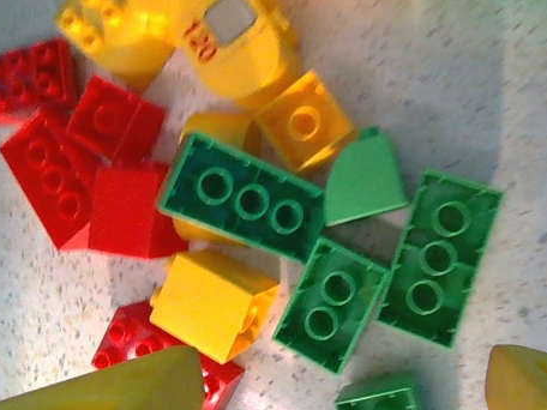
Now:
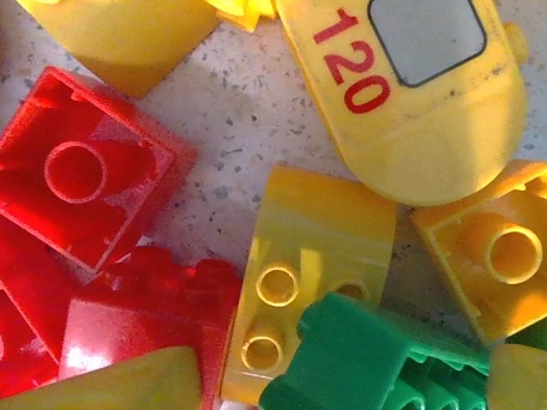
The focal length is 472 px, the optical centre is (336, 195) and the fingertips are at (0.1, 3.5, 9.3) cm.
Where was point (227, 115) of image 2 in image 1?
[181, 92]
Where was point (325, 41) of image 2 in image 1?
[187, 35]
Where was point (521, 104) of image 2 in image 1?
[275, 41]
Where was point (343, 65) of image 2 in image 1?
[196, 43]
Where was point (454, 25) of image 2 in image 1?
[241, 14]
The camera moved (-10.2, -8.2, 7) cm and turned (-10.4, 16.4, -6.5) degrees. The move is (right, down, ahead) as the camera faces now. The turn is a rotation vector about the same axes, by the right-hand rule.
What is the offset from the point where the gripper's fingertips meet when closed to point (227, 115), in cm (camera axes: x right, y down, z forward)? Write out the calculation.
Match in image 1: (181, 92)
Lens distortion: small
Without the rotation = (181, 92) rotated by (10.4, -16.4, 6.5) degrees = (15, -58)
Parallax in x = 15 − 227 = -212 px
Pixels from centre = 15 − 336 = -321 px
Depth = (focal length × move right − pixels from centre × move ahead) ÷ parallax = (472 × (-10.2) − (-321) × 7) ÷ (-212) = (-4814.4 − (-2247)) ÷ (-212) = -2567.4 ÷ (-212) = 12.1 cm
Right of the camera = (x − centre x) × depth ÷ focal length = (227 − 336) × 12.1 ÷ 472 = -2.8 cm
Down from the camera = (y − centre y) × depth ÷ focal length = (115 − 195) × 12.1 ÷ 472 = -2.1 cm
From the fingertips = (right, down, depth) − fingertips = (-2.8, -2.1, 12.1) − (0.1, 3.5, 9.3) = (-2.9, -5.6, 2.8) cm
If I closed now, would that point be between the fingertips? no
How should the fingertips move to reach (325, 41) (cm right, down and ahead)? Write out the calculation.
Match in image 1: (187, 35)
Lens distortion: small
Without the rotation = (187, 35) rotated by (10.4, -16.4, 6.5) degrees = (25, -132)
Parallax in x = 25 − 325 = -300 px
Pixels from centre = 25 − 336 = -311 px
Depth = (focal length × move right − pixels from centre × move ahead) ÷ parallax = (472 × (-10.2) − (-311) × 7) ÷ (-300) = (-4814.4 − (-2177)) ÷ (-300) = -2637.4 ÷ (-300) = 8.8 cm
Right of the camera = (x − centre x) × depth ÷ focal length = (325 − 336) × 8.8 ÷ 472 = -0.2 cm
Down from the camera = (y − centre y) × depth ÷ focal length = (41 − 195) × 8.8 ÷ 472 = -2.9 cm
From the fingertips = (right, down, depth) − fingertips = (-0.2, -2.9, 8.8) − (0.1, 3.5, 9.3) = (-0.3, -6.4, -0.5) cm
If I closed now, would that point be between the fingertips? no
